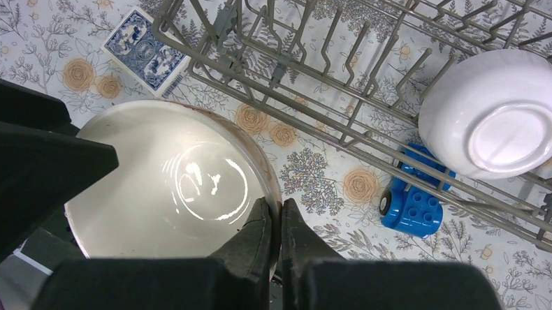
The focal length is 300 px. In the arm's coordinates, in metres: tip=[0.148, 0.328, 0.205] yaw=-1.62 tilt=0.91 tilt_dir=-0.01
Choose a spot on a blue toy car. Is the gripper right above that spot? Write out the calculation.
Blue toy car: at (413, 200)
Going straight down, the gripper lands at: (288, 190)
Offset right in the picture ~ 0.126 m
Offset up in the picture ~ -0.009 m
Picture right, in the arm's axes = (cos(yaw), sin(yaw)) = (cos(-1.62), sin(-1.62)) = (-0.049, -0.999)
Picture up, in the arm's axes = (-sin(yaw), cos(yaw)) = (0.999, -0.049)
Move = offset right * picture right + offset up * picture up = 0.126 * (-0.049, -0.999) + (-0.009) * (0.999, -0.049) = (-0.015, -0.125) m
New position = tip + move = (0.148, 0.328) + (-0.015, -0.125) = (0.133, 0.203) m
Length of the move = sqrt((-0.015)**2 + (-0.125)**2) = 0.126 m
Lined up (within 0.02 m)? 0.126 >= 0.02, so no
